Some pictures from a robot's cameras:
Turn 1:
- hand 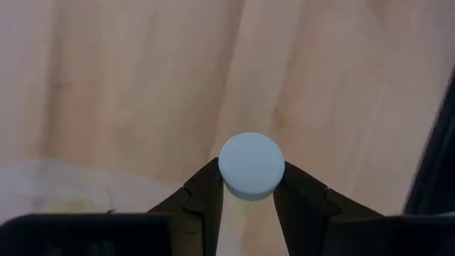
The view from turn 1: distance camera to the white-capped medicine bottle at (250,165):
3.4 inches
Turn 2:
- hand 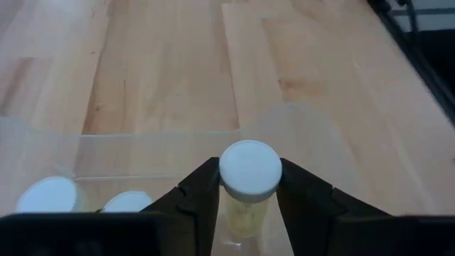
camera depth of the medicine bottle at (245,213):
4.6 inches
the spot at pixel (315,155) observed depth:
7.8 inches
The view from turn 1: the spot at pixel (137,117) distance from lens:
7.5 inches
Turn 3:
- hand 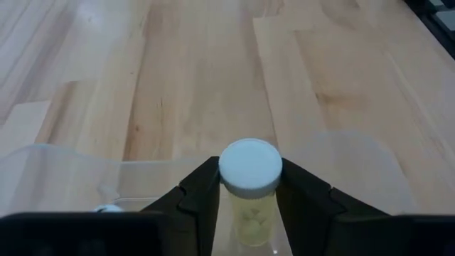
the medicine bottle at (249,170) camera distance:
3.7 inches
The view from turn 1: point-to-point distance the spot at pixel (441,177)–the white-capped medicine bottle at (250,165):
9.8 inches
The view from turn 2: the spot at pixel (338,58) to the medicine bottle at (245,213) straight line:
8.8 inches
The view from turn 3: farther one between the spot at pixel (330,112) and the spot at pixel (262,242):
The spot at pixel (330,112)
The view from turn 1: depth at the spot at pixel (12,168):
7.4 inches
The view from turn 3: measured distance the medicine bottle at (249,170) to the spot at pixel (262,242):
3.5 inches
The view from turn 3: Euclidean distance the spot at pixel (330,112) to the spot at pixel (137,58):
8.9 inches
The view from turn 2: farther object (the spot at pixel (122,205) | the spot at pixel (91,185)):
The spot at pixel (91,185)
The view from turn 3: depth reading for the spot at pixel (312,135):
8.2 inches
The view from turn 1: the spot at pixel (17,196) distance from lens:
7.5 inches
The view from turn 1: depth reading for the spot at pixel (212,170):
3.5 inches
